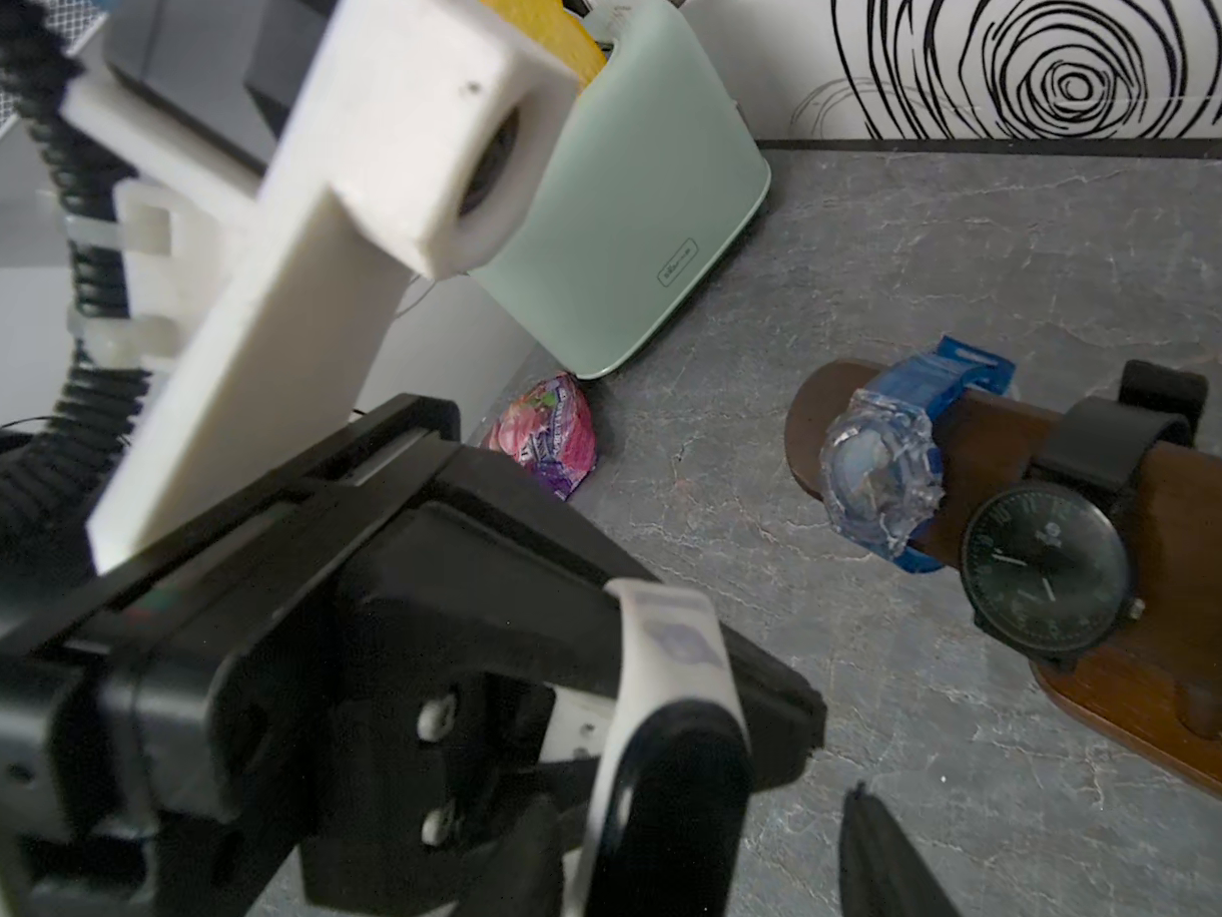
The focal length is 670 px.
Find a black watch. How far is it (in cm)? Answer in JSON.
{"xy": [1047, 565], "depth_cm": 16.2}
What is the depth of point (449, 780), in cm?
11.1
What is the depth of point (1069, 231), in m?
0.393
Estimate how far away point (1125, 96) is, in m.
0.412
